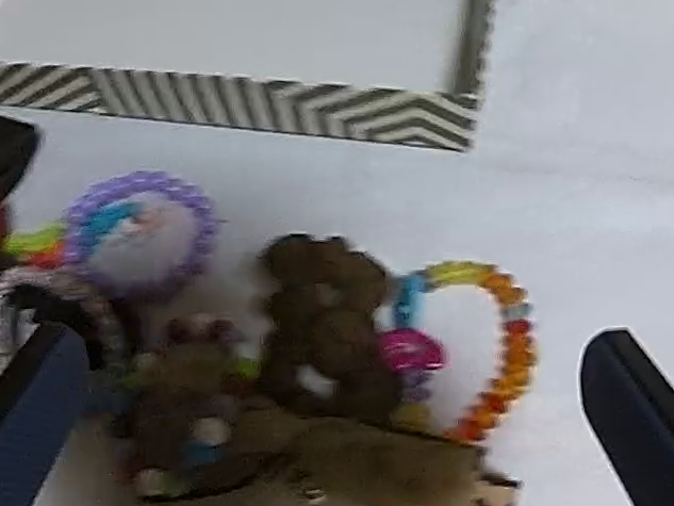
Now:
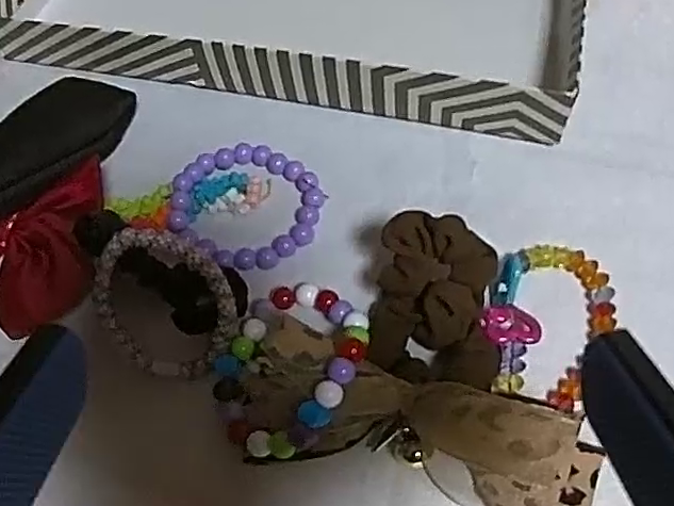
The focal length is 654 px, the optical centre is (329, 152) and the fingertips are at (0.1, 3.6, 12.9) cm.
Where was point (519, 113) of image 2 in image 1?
[420, 120]
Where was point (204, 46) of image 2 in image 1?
[97, 73]
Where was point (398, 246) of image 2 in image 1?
[283, 273]
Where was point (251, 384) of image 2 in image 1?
[143, 420]
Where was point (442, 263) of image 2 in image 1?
[331, 289]
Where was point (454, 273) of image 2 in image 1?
[344, 298]
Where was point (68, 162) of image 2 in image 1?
out of view
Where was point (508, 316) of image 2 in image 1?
[408, 341]
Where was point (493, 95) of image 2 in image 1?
[390, 103]
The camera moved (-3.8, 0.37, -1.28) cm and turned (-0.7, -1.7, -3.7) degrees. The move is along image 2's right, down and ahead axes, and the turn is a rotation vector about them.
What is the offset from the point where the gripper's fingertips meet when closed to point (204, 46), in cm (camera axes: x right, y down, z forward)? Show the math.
In image 1: (97, 73)
Lens distortion: too large to triangulate
Depth by eye ≈ 30.6 cm
Right of the camera = (x − centre x) × depth ÷ focal length = (204 − 329) × 30.6 ÷ 654 = -5.8 cm
Down from the camera = (y − centre y) × depth ÷ focal length = (46 − 152) × 30.6 ÷ 654 = -5.0 cm
Offset = (right, down, depth) − fingertips = (-5.8, -5.0, 30.6) − (0.1, 3.6, 12.9) = (-5.9, -8.6, 17.7) cm
Between the fingers? no
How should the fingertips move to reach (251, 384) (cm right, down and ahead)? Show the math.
In image 1: (143, 420)
Lens distortion: too large to triangulate
Depth by eye ≈ 23.0 cm
Right of the camera ≈ -2.9 cm
Down from the camera ≈ 8.6 cm
Offset = (right, down, depth) − fingertips = (-2.9, 8.6, 23.0) − (0.1, 3.6, 12.9) = (-3.0, 5.0, 10.1) cm
Between the fingers? no
